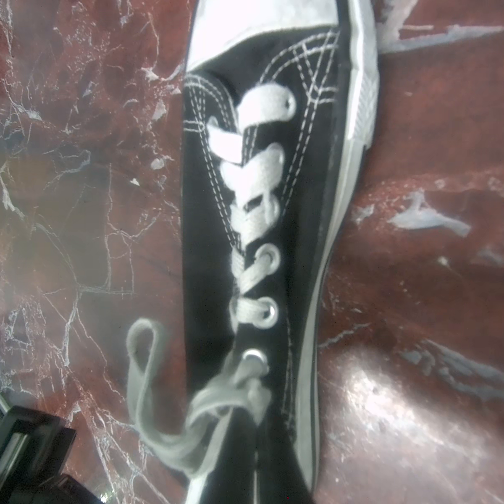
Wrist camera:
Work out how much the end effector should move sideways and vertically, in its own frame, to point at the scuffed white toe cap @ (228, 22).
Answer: Left by 1.0 centimetres / up by 11.0 centimetres
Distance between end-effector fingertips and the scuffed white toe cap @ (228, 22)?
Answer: About 12.8 centimetres
